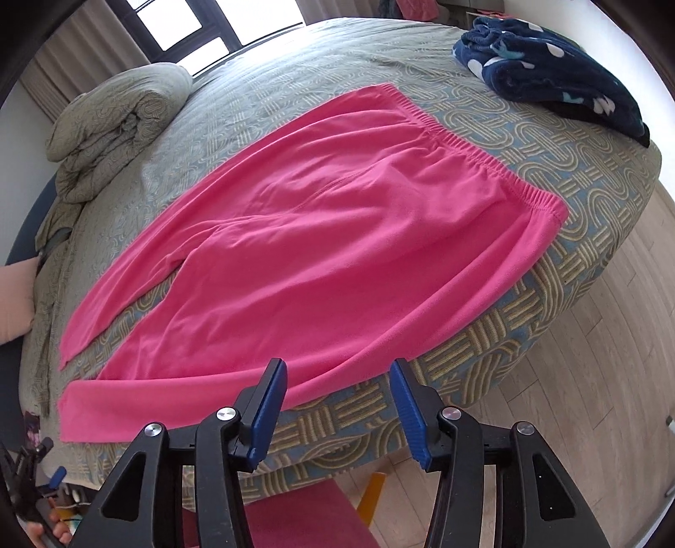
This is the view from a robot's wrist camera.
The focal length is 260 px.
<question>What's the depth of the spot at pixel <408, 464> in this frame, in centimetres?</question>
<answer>~61.1 cm</answer>
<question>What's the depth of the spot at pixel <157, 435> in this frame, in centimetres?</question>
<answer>~5.8 cm</answer>
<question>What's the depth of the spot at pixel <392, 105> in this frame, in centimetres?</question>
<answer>~25.8 cm</answer>
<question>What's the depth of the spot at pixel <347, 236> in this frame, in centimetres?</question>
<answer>~19.3 cm</answer>
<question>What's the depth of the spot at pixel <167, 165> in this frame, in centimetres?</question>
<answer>~44.1 cm</answer>
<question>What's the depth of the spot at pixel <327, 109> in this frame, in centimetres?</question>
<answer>~28.5 cm</answer>
